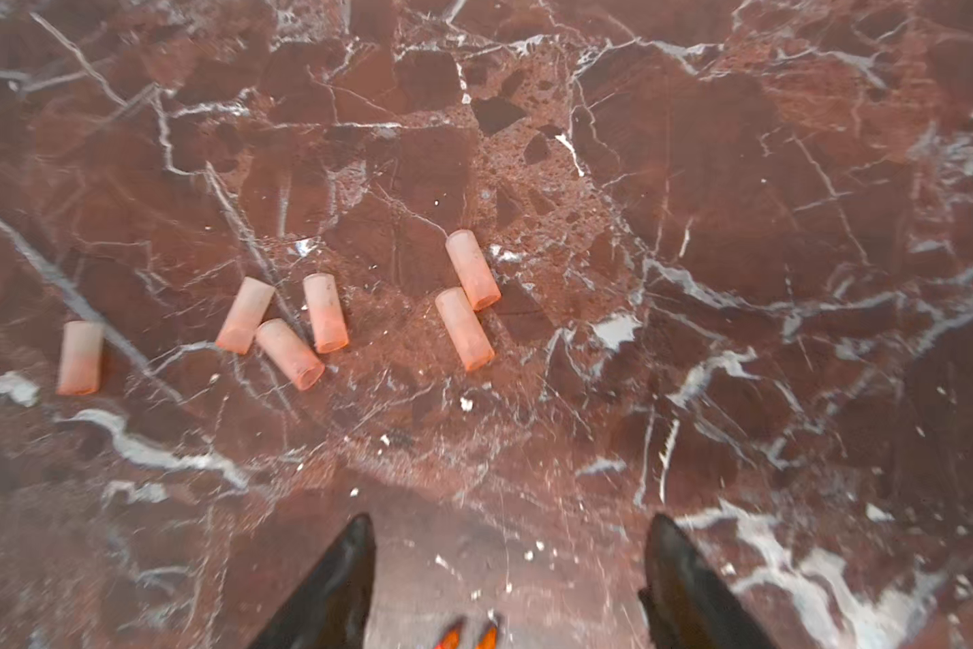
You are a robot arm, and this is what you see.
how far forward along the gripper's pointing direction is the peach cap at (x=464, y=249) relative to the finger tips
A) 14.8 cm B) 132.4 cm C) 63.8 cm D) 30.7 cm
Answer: A
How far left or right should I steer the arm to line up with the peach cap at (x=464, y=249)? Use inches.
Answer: left by 0.7 in
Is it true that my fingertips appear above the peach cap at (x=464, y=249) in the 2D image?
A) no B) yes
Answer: A
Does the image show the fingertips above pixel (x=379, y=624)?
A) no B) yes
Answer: B
